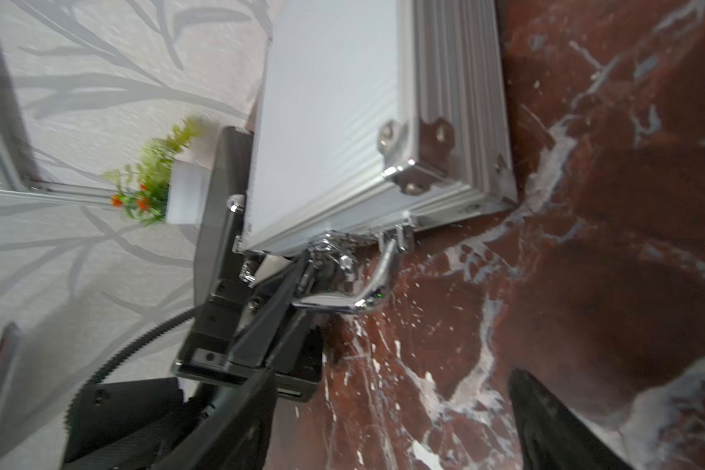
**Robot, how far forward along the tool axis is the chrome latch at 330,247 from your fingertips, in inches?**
roughly 3.2 inches

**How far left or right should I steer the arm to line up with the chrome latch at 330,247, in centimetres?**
left 3.7 centimetres

